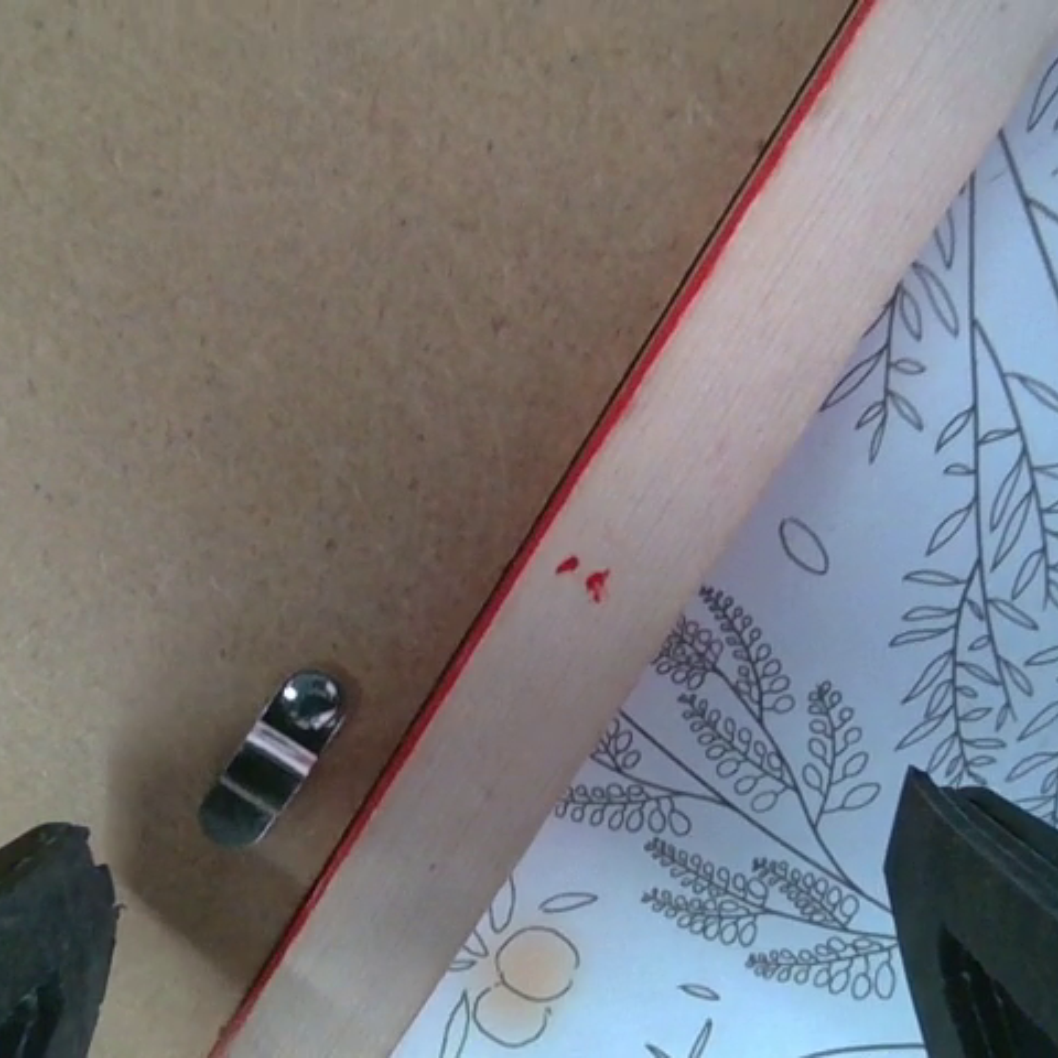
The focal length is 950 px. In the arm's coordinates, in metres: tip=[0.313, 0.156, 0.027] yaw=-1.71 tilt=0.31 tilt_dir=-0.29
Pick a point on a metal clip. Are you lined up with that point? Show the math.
Metal clip: at (300, 717)
Going straight down, the gripper lands at: (496, 866)
Offset right in the picture ~ -0.020 m
Offset up in the picture ~ 0.014 m
Picture right, in the arm's axes = (cos(yaw), sin(yaw)) = (cos(-1.71), sin(-1.71)) = (-0.139, -0.990)
Picture up, in the arm's axes = (-sin(yaw), cos(yaw)) = (0.990, -0.139)
Move = offset right * picture right + offset up * picture up = -0.020 * (-0.139, -0.990) + 0.014 * (0.990, -0.139) = (0.017, 0.018) m
New position = tip + move = (0.313, 0.156) + (0.017, 0.018) = (0.330, 0.174) m
Length of the move = sqrt(0.017**2 + 0.018**2) = 0.025 m
Lined up (within 0.02 m)? 0.025 >= 0.02, so no
